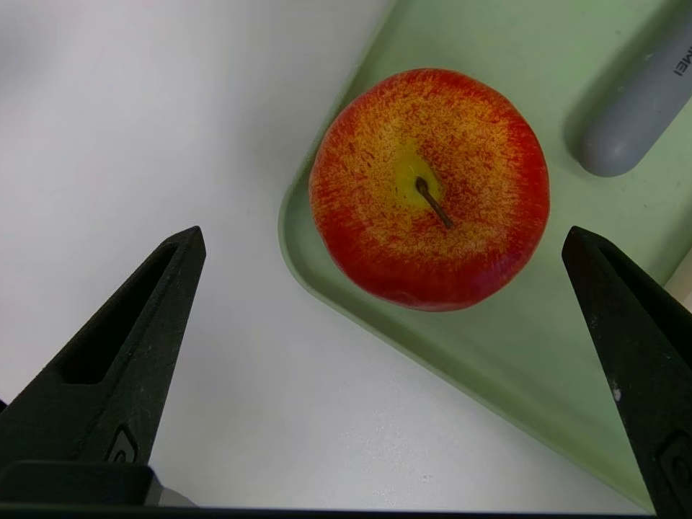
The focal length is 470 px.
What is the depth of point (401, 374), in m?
0.216
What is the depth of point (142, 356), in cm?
8.3
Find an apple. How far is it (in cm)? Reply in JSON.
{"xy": [429, 189], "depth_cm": 14.3}
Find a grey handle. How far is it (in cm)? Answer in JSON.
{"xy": [651, 87], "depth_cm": 16.0}
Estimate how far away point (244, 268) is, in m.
0.229
